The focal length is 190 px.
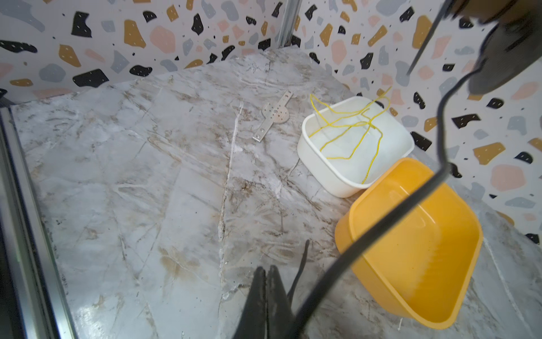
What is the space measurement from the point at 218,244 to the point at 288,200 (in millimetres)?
133

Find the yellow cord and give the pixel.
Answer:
(347,123)

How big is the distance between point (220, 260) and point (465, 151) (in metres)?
0.60

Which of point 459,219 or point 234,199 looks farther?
point 459,219

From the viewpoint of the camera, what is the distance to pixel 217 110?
0.41 m

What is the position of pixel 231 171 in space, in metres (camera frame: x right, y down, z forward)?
(-0.062, 0.007, 0.340)

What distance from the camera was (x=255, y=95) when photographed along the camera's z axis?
46.9 cm

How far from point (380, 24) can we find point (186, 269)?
0.65 m

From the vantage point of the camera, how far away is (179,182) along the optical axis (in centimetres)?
30.8

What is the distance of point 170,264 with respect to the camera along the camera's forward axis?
0.811ft

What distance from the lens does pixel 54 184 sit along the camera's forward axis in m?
0.27

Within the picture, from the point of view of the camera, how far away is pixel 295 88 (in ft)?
1.72

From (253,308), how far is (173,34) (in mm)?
573

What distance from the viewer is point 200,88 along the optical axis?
438 millimetres

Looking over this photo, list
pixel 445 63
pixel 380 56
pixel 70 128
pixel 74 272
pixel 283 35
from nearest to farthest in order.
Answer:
pixel 74 272, pixel 70 128, pixel 445 63, pixel 380 56, pixel 283 35

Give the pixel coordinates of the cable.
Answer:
[439,132]

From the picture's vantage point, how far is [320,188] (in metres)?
0.36

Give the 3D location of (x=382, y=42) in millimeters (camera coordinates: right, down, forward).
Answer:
(300, -303, 493)

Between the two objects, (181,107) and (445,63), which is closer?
(181,107)
